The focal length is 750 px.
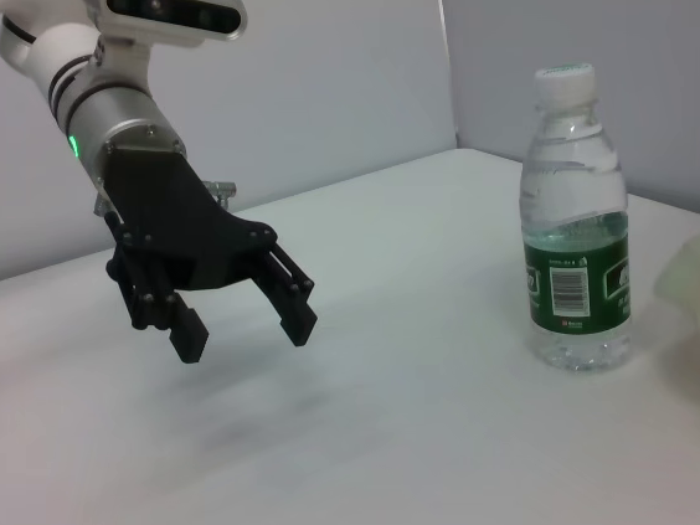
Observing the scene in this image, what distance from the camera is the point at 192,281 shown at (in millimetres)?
396

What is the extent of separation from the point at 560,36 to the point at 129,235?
533mm

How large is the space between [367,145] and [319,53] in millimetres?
128

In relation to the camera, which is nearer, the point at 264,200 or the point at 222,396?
the point at 222,396

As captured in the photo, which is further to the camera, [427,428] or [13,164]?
[13,164]

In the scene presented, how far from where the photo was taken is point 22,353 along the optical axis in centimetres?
62.6

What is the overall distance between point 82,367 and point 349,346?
20.8cm

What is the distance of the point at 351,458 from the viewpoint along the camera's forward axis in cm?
41.7

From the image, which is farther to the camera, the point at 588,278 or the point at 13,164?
the point at 13,164

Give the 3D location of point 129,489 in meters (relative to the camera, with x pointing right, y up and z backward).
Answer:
(-0.124, -0.128, -0.429)

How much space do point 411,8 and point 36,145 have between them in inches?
17.87

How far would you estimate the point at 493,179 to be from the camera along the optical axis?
2.725ft

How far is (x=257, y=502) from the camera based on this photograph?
39.7cm

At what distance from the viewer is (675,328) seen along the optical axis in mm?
480

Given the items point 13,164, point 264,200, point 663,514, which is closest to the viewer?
point 663,514

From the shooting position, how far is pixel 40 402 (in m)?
0.54

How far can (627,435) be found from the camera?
1.289ft

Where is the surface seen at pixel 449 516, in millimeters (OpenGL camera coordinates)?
(48, -122, -361)

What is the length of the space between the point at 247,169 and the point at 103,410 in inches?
17.02

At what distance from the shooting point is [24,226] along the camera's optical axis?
81.1cm

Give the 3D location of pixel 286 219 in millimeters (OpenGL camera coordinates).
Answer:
(-70, 48, -828)

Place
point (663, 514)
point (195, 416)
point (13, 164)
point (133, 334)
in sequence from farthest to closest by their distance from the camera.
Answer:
point (13, 164) > point (133, 334) > point (195, 416) > point (663, 514)

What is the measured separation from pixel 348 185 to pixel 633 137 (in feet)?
1.11
